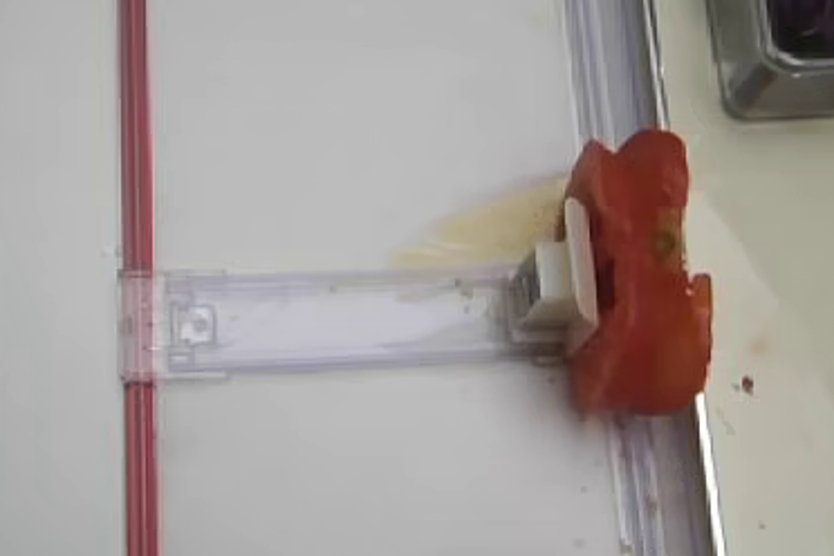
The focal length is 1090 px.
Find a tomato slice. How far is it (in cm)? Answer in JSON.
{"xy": [644, 362], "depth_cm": 32.9}
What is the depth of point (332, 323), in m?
0.38
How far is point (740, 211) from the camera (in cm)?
39.6
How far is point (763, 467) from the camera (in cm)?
37.6
